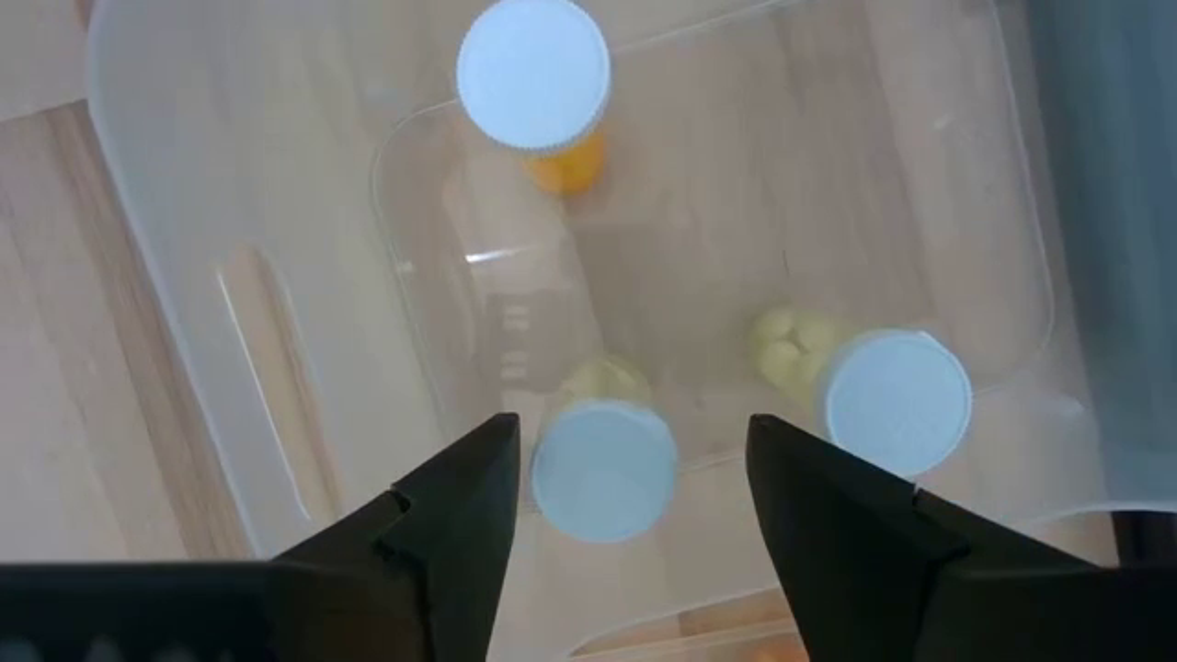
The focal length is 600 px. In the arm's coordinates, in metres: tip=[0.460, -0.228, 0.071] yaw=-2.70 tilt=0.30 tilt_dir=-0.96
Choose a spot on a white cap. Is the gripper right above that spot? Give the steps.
White cap: at (534, 56)
Going straight down, the gripper lands at: (644, 436)
Gap right in the picture ~ -0.019 m
Gap up in the picture ~ 0.065 m
Picture right, in the arm's axes = (cos(yaw), sin(yaw)) = (cos(-2.70), sin(-2.70)) = (-0.904, -0.427)
Picture up, in the arm's axes = (-sin(yaw), cos(yaw)) = (0.427, -0.904)
Move = gap right * picture right + gap up * picture up = -0.019 * (-0.904, -0.427) + 0.065 * (0.427, -0.904) = (0.045, -0.051) m
Goal = tip + move = (0.460, -0.228) + (0.045, -0.051) = (0.505, -0.279) m
Distance to move = sqrt(0.045**2 + (-0.051)**2) = 0.068 m
Lined up (within 0.02 m)? 0.068 >= 0.02, so no
